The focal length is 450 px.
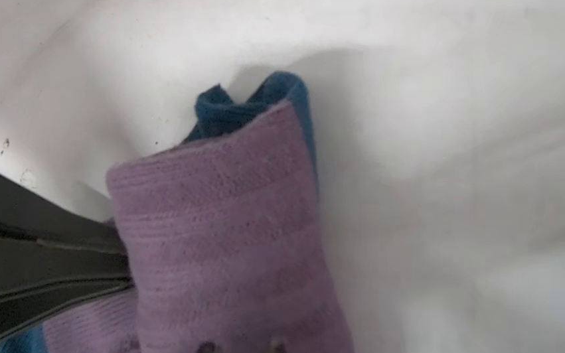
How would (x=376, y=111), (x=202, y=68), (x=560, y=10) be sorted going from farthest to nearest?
(x=202, y=68), (x=376, y=111), (x=560, y=10)

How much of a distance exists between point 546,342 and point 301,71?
84 millimetres

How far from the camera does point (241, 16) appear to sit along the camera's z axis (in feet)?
0.446

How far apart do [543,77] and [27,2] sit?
203 mm

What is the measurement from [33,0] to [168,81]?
0.092 meters

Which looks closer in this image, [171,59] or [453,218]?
[453,218]

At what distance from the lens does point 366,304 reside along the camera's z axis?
0.429 feet

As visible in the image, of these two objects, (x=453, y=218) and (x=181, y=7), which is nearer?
(x=453, y=218)

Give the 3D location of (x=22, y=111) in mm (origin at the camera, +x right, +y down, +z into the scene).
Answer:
(-124, -29, 198)

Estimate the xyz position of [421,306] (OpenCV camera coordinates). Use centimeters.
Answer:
(3.5, 3.0, 12.4)

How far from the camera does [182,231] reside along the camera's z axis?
0.106m

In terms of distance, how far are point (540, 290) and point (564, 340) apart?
0.010m

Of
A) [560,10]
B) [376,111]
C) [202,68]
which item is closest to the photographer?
[560,10]

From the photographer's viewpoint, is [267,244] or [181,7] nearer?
[267,244]

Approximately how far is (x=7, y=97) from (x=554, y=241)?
0.221m

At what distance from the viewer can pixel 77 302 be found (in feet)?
0.491

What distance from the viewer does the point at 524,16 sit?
4.06 inches

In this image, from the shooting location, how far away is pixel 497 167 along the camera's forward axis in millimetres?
111

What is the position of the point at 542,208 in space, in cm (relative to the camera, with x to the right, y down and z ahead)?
(5.7, 0.5, 10.8)

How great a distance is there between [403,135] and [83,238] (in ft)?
0.322

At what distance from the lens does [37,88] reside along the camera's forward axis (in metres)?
0.191

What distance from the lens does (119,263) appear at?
0.140 meters

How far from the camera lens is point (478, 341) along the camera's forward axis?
0.119m
